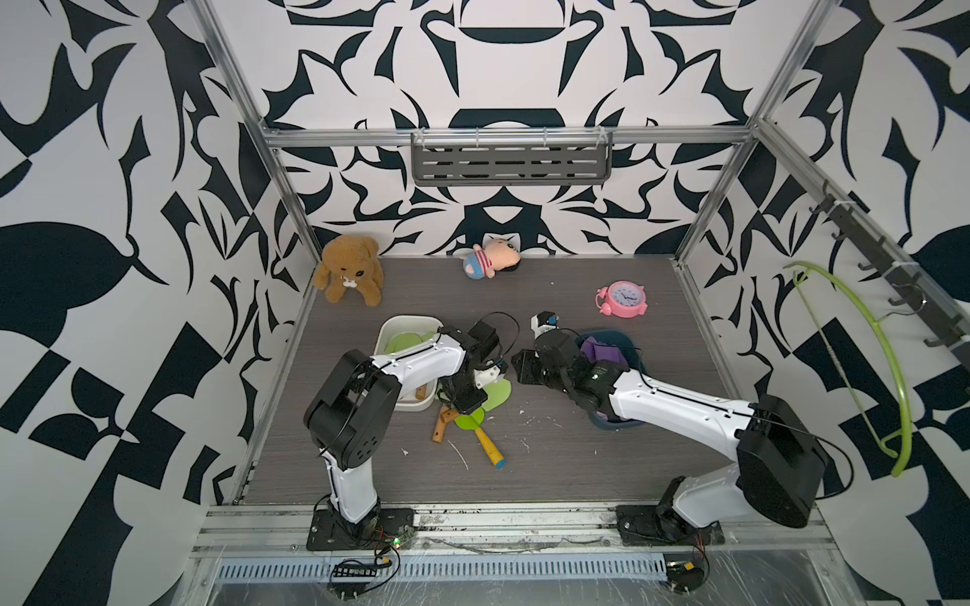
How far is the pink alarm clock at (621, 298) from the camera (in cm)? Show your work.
Endpoints: (621, 279), (621, 317)
Real size ≈ 11.3 cm
Size in pixels = 317 − 279 = 38 px
Focal length ≈ 380 px
Distance = focal length × real size ÷ size in pixels = 380 × 11.3 ÷ 38 = 113.0 cm
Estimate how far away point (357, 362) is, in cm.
50.4
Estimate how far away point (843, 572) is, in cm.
72.4
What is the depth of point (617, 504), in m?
0.789
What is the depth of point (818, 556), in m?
0.728
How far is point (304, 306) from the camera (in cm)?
117.2
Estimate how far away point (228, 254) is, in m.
0.842
